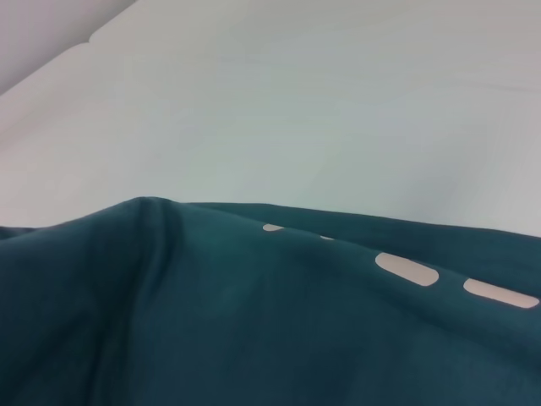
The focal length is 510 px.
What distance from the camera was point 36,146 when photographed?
1.757 feet

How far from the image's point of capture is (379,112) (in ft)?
1.302

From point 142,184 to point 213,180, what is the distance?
0.068m

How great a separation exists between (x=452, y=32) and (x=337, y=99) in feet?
0.393

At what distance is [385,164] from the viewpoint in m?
0.353

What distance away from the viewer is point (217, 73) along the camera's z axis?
53.0 centimetres

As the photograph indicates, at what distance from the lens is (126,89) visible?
569mm

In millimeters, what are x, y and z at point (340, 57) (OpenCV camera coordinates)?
(60, -137, 476)

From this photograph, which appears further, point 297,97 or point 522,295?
point 297,97

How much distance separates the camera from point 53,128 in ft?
1.816

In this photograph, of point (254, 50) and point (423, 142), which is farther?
point (254, 50)

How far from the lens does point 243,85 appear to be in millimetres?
496

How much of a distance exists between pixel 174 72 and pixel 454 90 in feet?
1.009

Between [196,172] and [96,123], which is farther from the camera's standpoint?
[96,123]

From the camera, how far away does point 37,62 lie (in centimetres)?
71.9

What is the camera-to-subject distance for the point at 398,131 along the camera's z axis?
14.72 inches

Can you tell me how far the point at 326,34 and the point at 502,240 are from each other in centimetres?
31.1

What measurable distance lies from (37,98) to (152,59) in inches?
5.96

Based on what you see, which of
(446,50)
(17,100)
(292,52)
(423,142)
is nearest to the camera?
(423,142)

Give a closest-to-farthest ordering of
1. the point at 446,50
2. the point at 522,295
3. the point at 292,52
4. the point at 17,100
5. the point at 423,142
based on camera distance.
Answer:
the point at 522,295 < the point at 423,142 < the point at 446,50 < the point at 292,52 < the point at 17,100

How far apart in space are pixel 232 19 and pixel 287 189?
0.334 metres

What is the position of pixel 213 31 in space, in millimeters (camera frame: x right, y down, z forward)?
(-74, -205, 609)

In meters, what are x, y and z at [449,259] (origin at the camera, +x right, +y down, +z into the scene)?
(0.095, 0.030, 0.282)
